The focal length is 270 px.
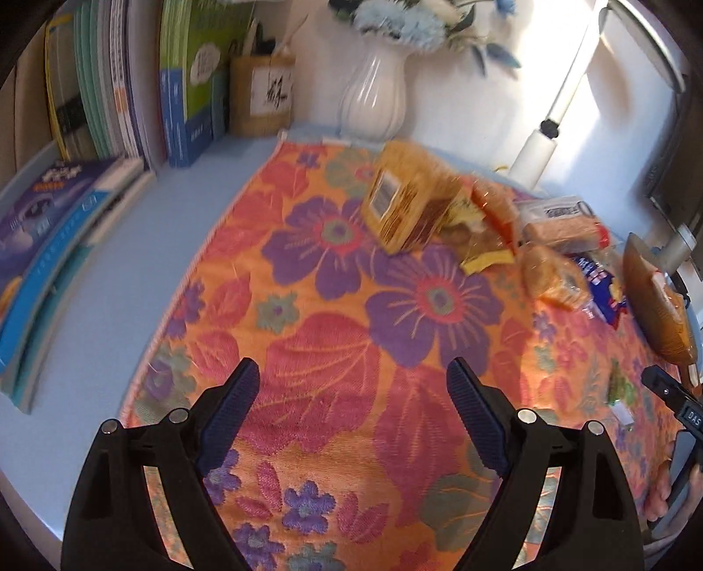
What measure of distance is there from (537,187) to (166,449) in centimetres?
55.6

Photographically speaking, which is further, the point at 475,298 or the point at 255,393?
the point at 475,298

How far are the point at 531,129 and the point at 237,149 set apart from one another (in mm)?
484

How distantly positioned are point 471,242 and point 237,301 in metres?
0.19

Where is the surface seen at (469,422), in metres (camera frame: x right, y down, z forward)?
(0.044, 0.049, 0.085)

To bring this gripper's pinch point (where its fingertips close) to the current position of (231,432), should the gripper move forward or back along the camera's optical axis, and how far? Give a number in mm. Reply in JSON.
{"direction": "back", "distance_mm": 54}

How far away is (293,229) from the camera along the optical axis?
206 millimetres

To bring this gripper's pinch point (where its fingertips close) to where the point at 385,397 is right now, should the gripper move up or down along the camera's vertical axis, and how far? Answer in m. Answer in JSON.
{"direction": "down", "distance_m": 0.024}

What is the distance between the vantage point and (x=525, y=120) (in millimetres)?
334

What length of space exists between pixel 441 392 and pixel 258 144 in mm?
354

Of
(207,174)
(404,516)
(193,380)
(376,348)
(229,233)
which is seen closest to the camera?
(404,516)

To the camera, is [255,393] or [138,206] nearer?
[255,393]

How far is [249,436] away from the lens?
11.5 cm

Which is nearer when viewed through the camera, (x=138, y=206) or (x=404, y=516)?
(x=404, y=516)

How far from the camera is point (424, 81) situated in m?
0.32

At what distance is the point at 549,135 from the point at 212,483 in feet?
1.75

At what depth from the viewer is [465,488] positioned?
11.1 cm

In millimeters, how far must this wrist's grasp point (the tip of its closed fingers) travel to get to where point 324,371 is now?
23

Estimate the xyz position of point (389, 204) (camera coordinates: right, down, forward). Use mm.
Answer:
(28, -62, 189)

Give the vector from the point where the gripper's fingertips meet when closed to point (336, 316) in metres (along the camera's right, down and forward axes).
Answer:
(-0.009, -0.019, 0.037)

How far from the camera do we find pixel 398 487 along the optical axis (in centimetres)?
11.0

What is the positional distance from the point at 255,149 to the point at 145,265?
0.701 ft

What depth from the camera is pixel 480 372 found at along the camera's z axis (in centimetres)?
15.9

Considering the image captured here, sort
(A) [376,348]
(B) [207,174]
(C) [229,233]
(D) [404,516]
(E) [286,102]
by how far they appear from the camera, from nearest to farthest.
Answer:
(D) [404,516]
(A) [376,348]
(C) [229,233]
(B) [207,174]
(E) [286,102]

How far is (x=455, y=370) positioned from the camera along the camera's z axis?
103 mm

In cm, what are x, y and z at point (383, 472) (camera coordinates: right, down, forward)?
(1.6, 9.3, 11.5)

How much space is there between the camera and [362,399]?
138 millimetres
